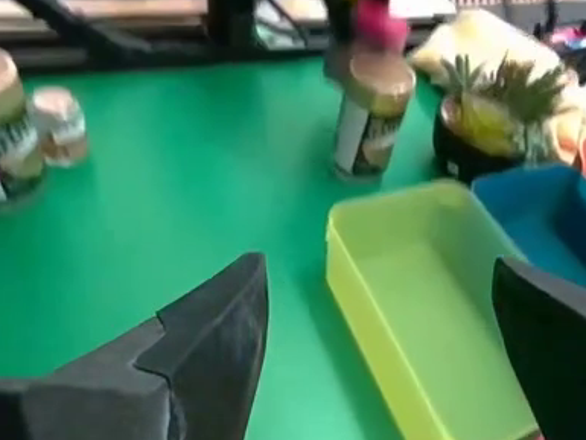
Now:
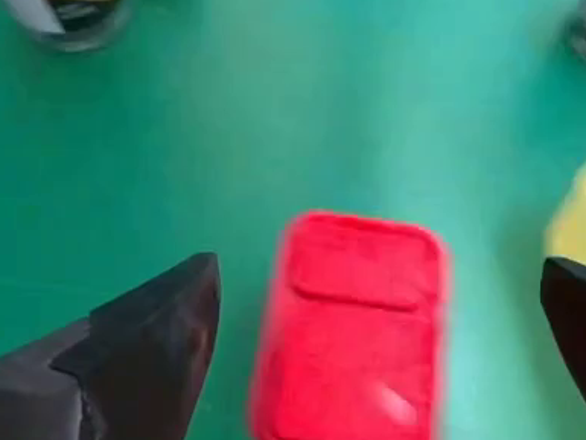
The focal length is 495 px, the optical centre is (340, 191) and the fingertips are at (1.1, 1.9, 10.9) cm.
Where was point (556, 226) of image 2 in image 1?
[328, 271]
